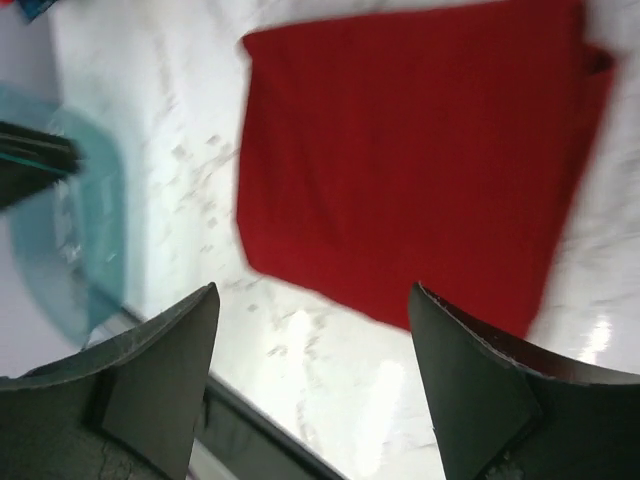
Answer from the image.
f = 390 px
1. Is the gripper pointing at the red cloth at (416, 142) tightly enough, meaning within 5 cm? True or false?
false
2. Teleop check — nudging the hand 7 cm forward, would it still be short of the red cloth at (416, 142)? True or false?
true
